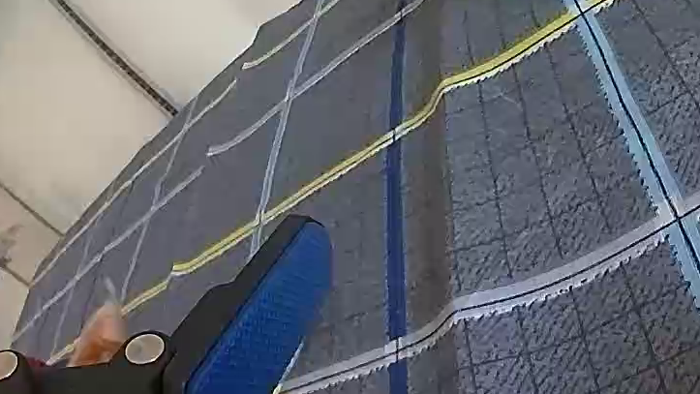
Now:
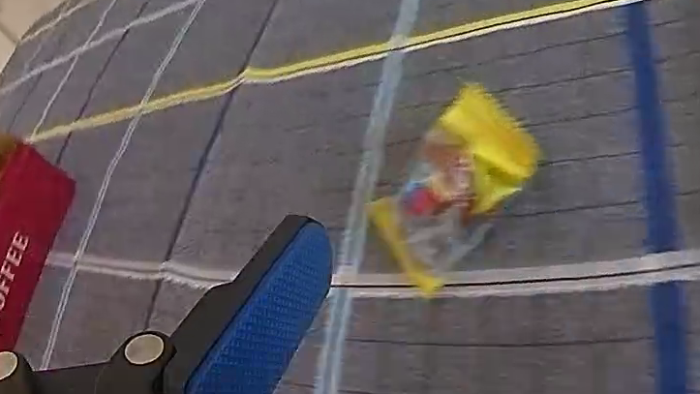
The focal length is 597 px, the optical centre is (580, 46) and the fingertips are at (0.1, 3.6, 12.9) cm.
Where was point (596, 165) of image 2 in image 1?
[363, 280]
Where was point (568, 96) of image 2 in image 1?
[351, 231]
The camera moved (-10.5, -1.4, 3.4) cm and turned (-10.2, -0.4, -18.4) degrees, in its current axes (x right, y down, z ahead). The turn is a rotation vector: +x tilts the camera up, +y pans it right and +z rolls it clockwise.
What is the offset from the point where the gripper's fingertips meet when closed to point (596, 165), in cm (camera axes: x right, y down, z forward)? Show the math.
In image 1: (363, 280)
Lens distortion: too large to triangulate
Estimated depth ≈ 18.1 cm
Right of the camera = (x − centre x) × depth / focal length = (596 − 580) × 18.1 / 597 = 0.5 cm
Down from the camera = (y − centre y) × depth / focal length = (165 − 46) × 18.1 / 597 = 3.6 cm
Offset = (right, down, depth) − fingertips = (0.5, 3.6, 18.1) − (0.1, 3.6, 12.9) = (0.4, 0.0, 5.2) cm
Between the fingers? no
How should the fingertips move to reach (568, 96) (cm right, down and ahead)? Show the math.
In image 1: (351, 231)
Lens distortion: too large to triangulate
Estimated depth ≈ 20.4 cm
Right of the camera = (x − centre x) × depth / focal length = (568 − 580) × 20.4 / 597 = -0.4 cm
Down from the camera = (y − centre y) × depth / focal length = (96 − 46) × 20.4 / 597 = 1.7 cm
Offset = (right, down, depth) − fingertips = (-0.4, 1.7, 20.4) − (0.1, 3.6, 12.9) = (-0.5, -1.9, 7.5) cm
Between the fingers? no
